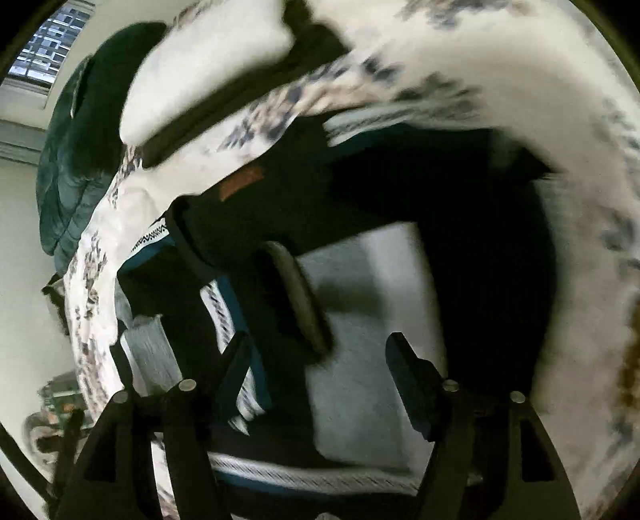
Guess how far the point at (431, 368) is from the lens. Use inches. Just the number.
3.3
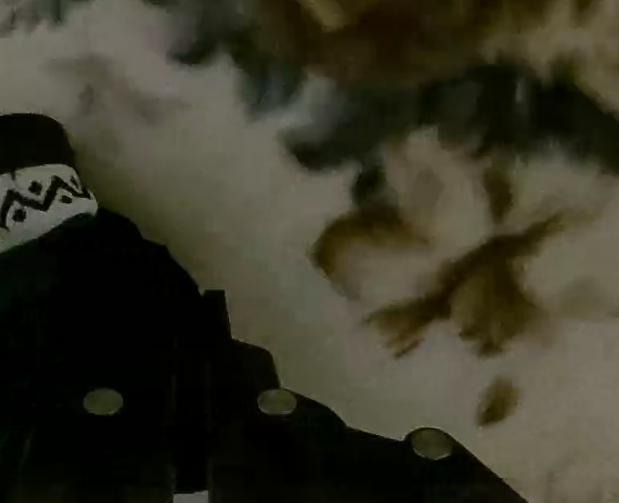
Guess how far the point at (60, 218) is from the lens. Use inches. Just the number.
3.9
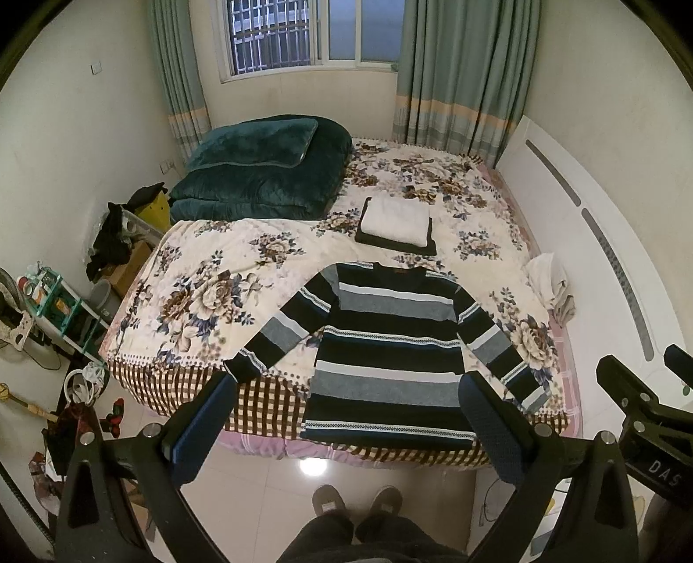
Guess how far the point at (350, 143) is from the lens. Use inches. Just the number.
53.4
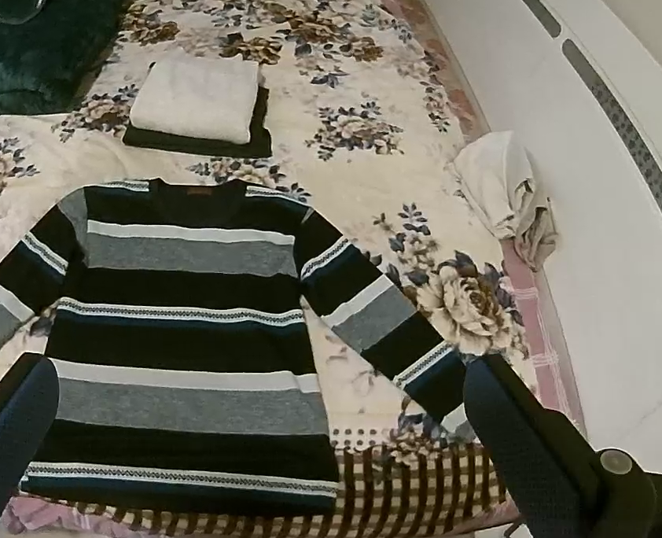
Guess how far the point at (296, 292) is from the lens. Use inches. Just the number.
32.0
